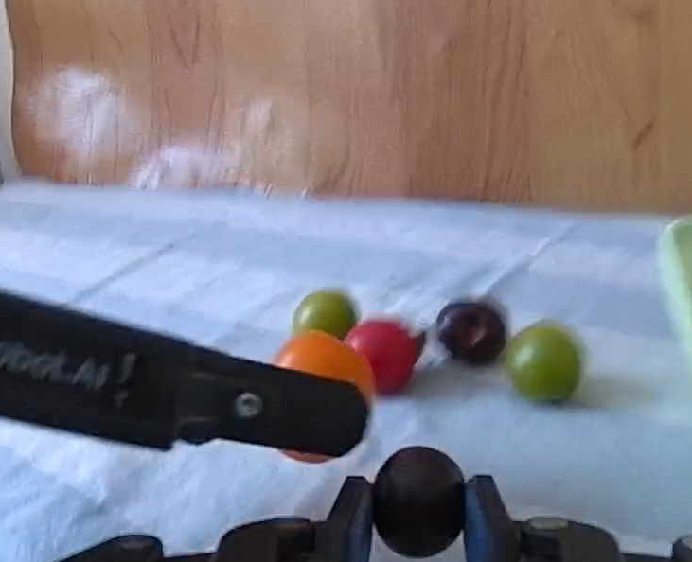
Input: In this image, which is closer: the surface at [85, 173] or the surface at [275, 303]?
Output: the surface at [275, 303]
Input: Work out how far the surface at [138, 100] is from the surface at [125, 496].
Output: 50.8 cm
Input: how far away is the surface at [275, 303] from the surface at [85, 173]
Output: 43.3 cm
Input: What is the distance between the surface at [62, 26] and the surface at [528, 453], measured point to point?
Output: 66.9 cm
